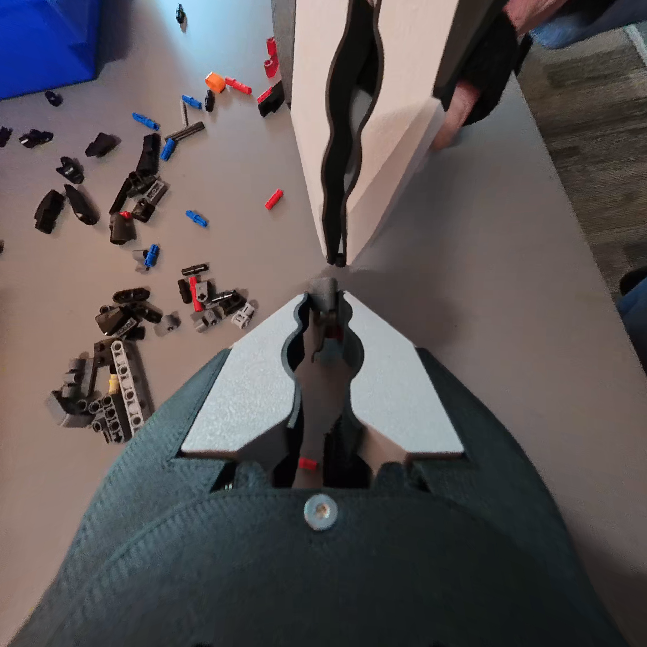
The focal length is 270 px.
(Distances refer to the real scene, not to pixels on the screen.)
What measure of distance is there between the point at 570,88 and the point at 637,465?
6.437ft

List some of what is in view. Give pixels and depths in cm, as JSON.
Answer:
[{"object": "small grey lego connector", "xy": [324, 297], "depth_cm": 13.4}, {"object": "blue bin", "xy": [35, 45], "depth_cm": 20.4}]

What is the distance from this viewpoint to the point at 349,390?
79 mm

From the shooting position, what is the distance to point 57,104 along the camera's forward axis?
0.229 m

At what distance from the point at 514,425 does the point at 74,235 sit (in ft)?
1.029

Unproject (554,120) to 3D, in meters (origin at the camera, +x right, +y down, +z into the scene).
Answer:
(1.079, -0.948, 1.270)

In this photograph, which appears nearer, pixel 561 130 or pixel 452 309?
pixel 452 309

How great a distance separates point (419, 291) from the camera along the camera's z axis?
165mm

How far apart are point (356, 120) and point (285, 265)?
0.087 meters

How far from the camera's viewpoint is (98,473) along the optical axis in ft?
0.526

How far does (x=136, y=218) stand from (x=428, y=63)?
197 millimetres

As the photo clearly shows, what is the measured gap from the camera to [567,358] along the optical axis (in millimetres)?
148

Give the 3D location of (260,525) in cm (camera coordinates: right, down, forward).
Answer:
(-1.1, 3.5, 4.7)

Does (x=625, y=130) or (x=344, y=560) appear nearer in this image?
(x=344, y=560)

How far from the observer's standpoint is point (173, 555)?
0.144ft

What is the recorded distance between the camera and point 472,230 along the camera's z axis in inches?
6.69

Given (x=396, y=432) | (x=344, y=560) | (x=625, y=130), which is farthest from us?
(x=625, y=130)

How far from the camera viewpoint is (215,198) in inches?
7.68
